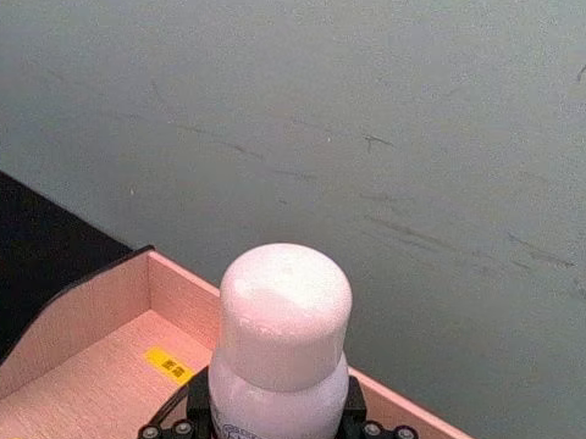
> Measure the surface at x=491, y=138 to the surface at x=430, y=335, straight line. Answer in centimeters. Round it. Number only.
16
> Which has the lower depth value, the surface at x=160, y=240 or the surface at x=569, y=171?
surface at x=569, y=171
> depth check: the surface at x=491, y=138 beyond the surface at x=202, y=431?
yep
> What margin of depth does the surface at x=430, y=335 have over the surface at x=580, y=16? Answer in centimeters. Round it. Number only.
12
